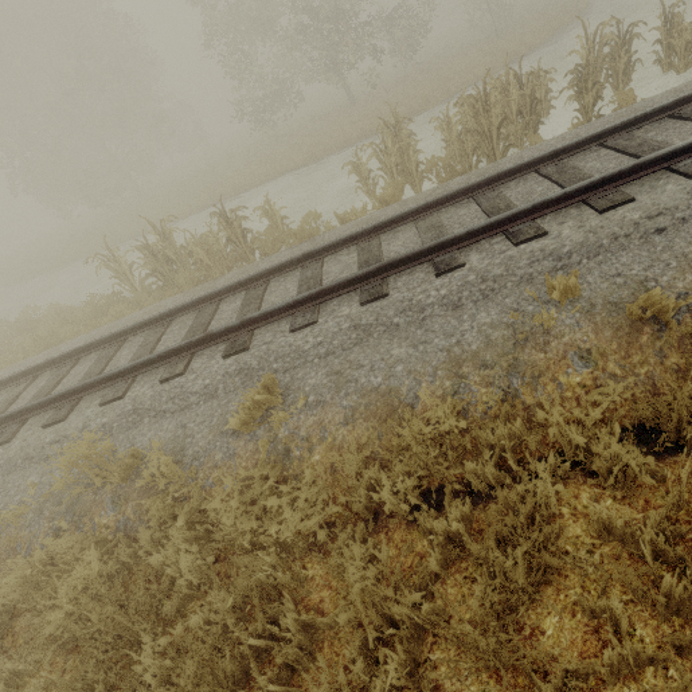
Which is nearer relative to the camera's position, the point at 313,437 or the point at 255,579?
the point at 255,579

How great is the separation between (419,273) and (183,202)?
71.1 ft

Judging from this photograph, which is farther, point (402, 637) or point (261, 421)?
point (261, 421)

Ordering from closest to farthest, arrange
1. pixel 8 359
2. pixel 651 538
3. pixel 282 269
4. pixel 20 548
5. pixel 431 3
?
pixel 651 538 → pixel 20 548 → pixel 282 269 → pixel 8 359 → pixel 431 3

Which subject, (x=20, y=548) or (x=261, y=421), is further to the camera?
(x=20, y=548)

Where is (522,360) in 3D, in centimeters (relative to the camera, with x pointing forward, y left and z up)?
(388, -163, -13)

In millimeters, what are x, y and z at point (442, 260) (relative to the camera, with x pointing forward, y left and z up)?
(5290, -1232, 1093)

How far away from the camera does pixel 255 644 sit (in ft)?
10.4

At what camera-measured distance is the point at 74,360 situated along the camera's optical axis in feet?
27.0

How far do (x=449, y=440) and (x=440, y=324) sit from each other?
55.5 inches

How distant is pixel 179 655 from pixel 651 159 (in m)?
6.82

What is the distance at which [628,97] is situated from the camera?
7348mm

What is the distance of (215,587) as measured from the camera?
376cm

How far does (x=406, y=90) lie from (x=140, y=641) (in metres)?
24.6

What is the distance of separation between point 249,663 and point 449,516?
178 cm

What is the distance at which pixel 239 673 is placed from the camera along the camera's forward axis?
10.7ft

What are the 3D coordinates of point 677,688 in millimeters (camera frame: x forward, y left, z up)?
(2147, -1661, -1702)

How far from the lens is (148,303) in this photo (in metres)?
10.7

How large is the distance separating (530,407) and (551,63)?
1743cm

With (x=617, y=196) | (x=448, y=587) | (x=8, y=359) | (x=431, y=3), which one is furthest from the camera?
(x=431, y=3)

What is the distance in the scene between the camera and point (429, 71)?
22.4m

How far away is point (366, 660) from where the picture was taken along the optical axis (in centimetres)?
294

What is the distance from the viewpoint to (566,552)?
297cm
